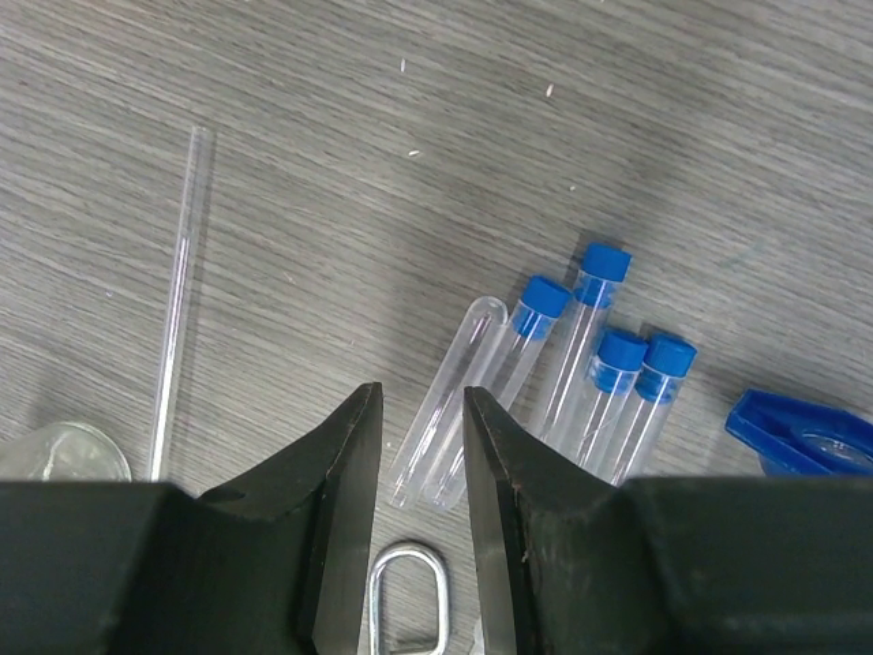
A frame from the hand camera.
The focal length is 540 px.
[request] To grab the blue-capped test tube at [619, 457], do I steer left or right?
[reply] Right
